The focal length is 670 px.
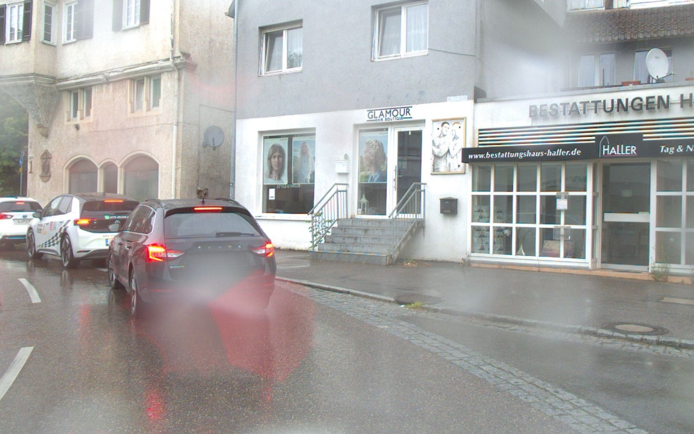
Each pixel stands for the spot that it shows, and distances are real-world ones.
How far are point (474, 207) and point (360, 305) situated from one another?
6362 mm

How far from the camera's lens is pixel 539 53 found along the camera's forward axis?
20.4 metres

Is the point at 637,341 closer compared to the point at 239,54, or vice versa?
the point at 637,341

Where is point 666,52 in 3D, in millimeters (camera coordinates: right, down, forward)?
(10902, -5358, 22986)

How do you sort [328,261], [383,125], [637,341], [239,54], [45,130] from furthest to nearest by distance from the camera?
1. [45,130]
2. [239,54]
3. [383,125]
4. [328,261]
5. [637,341]

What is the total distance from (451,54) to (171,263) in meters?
10.2

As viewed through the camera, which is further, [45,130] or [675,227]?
[45,130]

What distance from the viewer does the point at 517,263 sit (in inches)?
581

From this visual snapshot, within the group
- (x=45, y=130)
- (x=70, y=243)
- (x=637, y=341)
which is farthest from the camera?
(x=45, y=130)

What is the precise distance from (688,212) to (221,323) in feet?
33.0

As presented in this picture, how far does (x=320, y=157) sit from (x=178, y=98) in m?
6.18

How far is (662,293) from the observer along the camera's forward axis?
37.0 feet

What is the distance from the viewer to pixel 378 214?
752 inches

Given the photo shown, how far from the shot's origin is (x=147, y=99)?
75.1ft

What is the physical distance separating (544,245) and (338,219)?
203 inches

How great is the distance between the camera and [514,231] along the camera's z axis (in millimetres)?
14796

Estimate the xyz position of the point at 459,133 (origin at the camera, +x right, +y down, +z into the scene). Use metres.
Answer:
(2.65, -1.90, 15.94)

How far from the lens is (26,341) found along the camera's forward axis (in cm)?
740

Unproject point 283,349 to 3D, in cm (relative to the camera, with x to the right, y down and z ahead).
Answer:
(-77, 152, 813)

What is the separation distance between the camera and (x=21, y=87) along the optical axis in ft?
84.0

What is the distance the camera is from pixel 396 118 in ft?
55.5

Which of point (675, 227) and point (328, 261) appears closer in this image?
point (675, 227)

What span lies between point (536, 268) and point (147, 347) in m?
9.28
